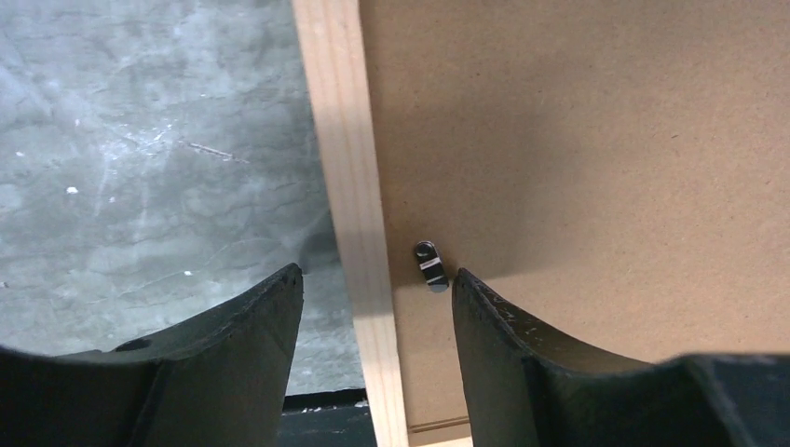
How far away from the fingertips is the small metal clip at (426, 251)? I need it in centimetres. 2.0
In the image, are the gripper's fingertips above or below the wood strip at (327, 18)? below
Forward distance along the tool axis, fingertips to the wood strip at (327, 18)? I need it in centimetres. 2.1
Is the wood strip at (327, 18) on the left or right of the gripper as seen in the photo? left
